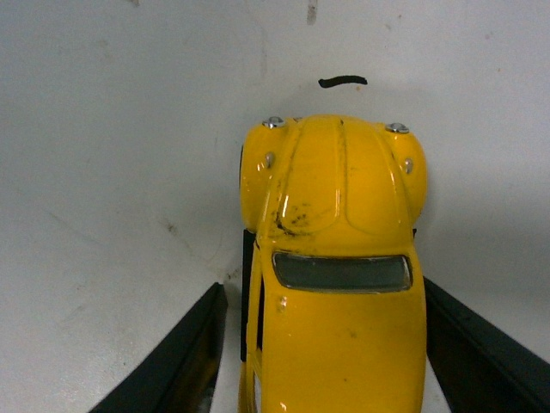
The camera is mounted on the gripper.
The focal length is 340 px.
Depth estimate for point (313, 327), please. Use cm. Roughly is fine. Say it as you would aloud.
seven centimetres
depth of the yellow beetle toy @ (335, 268)
Use cm. Roughly is fine. Say it as you would aloud.
eight centimetres
Give me the range from the camera to point (215, 279). Use cm. Roughly is fine. Say it as you would aloud.
eleven centimetres
Please compare point (143, 154) and point (389, 236) and say which is nearer to the camera.
point (389, 236)
Tell me which of point (374, 169) and point (267, 108) is more distant from the lens.
point (267, 108)
the depth at point (155, 95), in cm? Roughly is fine. Say it as you would aloud.
ten centimetres
how far is it point (215, 279) to the yellow beetle toy @ (335, 268)
Use cm. Roughly is fine. Say it as you would aloud.
four centimetres
